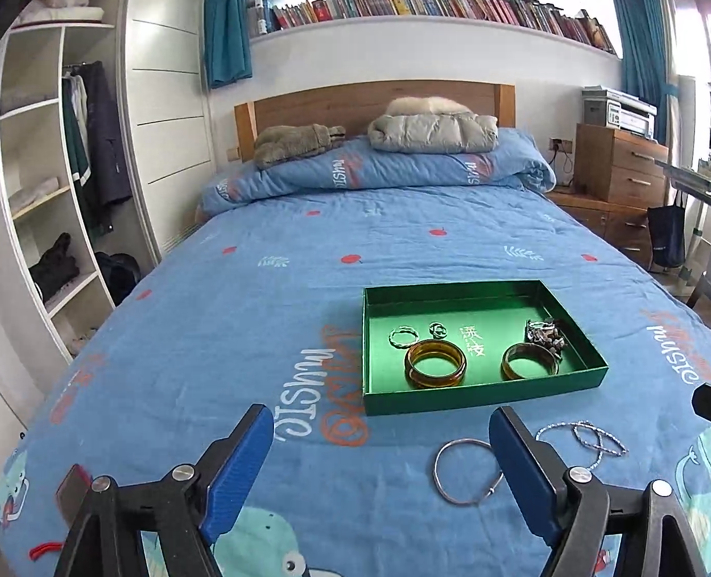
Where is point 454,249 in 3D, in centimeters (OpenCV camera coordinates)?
(21.8, -8.8, 67.8)

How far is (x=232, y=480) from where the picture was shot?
0.238 ft

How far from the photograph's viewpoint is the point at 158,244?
129.1 centimetres

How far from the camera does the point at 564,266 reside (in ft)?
1.914

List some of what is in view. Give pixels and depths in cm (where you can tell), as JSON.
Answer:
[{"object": "green tray", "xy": [478, 395], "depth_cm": 30.4}, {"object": "plain silver bangle", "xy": [465, 471]}, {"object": "twisted silver ring", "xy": [403, 337]}]

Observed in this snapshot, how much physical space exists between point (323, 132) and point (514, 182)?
0.853 metres

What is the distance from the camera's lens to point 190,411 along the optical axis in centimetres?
35.2

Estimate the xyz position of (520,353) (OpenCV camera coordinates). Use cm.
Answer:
(21.6, 8.2, 36.9)

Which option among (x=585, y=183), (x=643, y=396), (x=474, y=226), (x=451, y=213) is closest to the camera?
(x=643, y=396)

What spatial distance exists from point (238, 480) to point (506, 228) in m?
0.884

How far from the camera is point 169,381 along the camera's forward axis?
409mm

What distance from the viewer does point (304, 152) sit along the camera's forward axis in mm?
1270

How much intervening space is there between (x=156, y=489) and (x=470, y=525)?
0.254 m

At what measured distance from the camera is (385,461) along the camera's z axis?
0.273m

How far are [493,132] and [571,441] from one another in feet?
4.126

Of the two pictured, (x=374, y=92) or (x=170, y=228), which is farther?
(x=374, y=92)

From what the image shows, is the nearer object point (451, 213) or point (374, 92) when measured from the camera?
point (451, 213)

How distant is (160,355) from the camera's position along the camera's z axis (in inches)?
18.46
